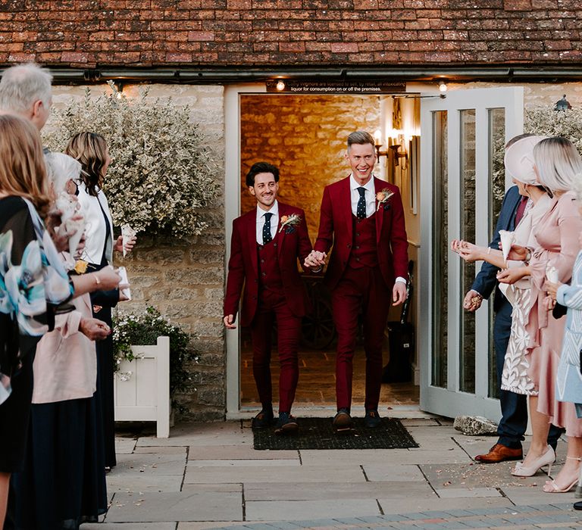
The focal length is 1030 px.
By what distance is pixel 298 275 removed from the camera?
791 cm

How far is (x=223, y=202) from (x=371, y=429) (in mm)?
2194

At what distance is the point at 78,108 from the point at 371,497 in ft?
12.7

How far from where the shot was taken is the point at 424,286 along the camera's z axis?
8570 millimetres

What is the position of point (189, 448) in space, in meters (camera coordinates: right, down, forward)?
(-0.73, 1.32, 7.44)

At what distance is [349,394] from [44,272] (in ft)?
14.1

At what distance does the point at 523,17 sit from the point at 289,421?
3886 mm

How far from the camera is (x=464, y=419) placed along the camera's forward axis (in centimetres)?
792

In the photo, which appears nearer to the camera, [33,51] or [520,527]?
[520,527]

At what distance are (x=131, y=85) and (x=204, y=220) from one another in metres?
1.25

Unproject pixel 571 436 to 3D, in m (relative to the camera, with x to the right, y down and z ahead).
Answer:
(1.62, 0.99, 5.96)

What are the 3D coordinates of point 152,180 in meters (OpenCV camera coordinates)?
(-1.04, -0.64, 7.79)

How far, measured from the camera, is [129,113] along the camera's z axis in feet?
26.0

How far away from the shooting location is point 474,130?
8.08m

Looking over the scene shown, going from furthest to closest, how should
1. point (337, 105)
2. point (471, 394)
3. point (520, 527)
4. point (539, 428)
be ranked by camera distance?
point (337, 105) → point (471, 394) → point (539, 428) → point (520, 527)

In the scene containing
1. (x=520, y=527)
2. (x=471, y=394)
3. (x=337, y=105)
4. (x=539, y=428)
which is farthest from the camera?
(x=337, y=105)

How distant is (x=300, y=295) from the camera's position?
25.8ft

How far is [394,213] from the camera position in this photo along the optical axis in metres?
7.93

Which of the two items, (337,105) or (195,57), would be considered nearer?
(195,57)

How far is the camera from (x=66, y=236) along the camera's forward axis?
14.4 feet

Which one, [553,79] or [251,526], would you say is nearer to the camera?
[251,526]

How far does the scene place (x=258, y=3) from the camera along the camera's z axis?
28.2ft

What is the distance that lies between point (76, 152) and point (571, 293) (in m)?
2.97
